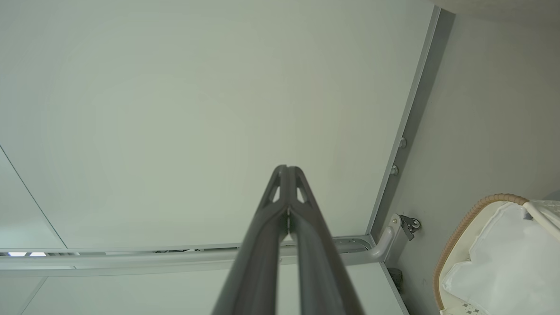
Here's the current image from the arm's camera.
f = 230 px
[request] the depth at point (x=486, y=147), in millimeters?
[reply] Point (x=486, y=147) sits 497 mm from the camera.
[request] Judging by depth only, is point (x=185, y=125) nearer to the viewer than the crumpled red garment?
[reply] I'd need a view that shows the crumpled red garment, and this one doesn't.
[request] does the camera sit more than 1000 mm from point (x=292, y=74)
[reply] no
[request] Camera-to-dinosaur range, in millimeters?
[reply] The camera can't see the dinosaur from here.
